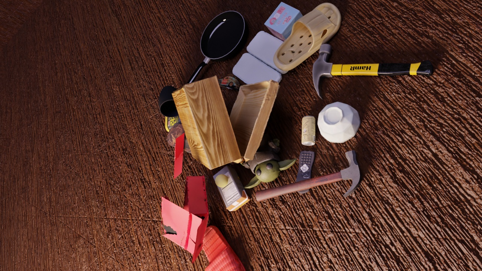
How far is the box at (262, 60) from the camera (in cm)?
117.9
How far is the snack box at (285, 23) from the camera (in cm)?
114.3
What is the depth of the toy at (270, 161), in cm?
103.4
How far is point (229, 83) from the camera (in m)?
1.200
